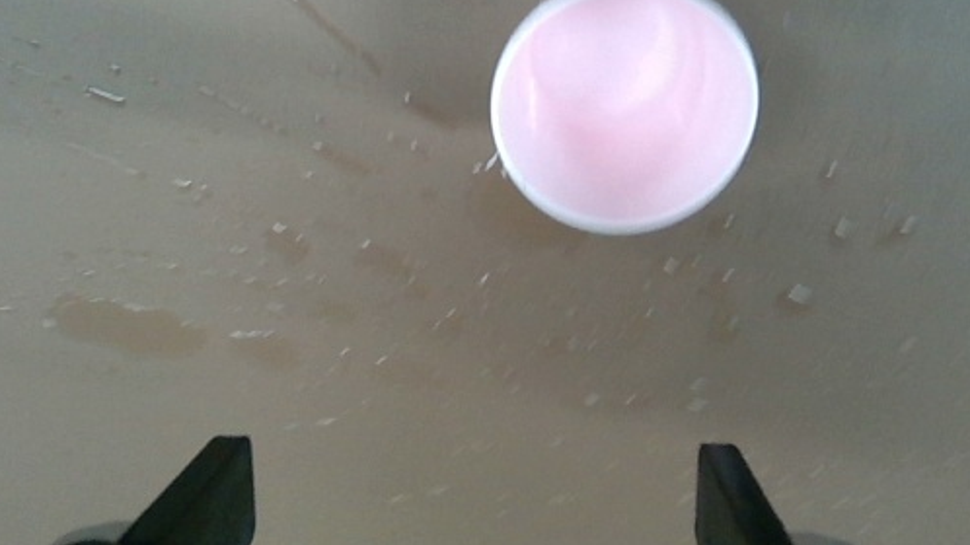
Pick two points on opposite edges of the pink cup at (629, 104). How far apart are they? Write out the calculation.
Real size ≈ 7.8 cm
Opposite edges: (491, 104), (758, 104)
Apparent size = 758 − 491 = 267 px
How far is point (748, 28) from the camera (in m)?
0.291
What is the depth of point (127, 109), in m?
0.308
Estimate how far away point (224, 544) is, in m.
0.137
